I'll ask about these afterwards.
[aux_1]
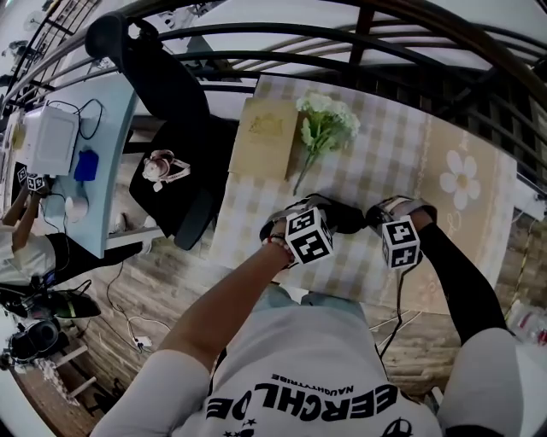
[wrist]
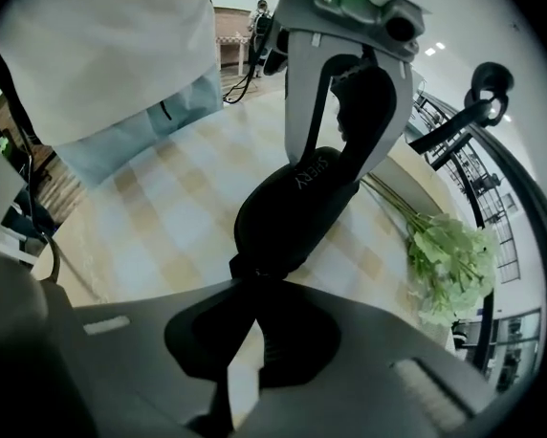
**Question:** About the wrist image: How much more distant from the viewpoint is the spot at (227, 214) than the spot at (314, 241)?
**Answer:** About 1.4 inches.

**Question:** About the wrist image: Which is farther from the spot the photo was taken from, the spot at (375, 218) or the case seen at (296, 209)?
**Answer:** The spot at (375, 218), it's more distant.

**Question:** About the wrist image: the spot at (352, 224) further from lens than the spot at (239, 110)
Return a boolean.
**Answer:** False

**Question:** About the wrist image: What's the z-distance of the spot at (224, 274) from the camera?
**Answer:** About 4.7 inches from the camera.

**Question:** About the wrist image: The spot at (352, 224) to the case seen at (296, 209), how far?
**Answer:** approx 4.1 inches

